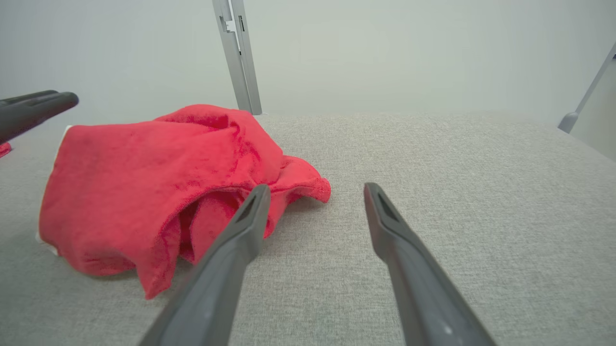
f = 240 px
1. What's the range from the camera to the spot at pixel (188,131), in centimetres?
17.5
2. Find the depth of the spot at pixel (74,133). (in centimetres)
18.8
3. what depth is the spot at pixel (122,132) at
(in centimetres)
18.4
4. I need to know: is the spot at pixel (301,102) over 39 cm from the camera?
Yep.
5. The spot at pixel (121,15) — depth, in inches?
23.7
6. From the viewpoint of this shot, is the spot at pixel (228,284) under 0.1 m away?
Yep.
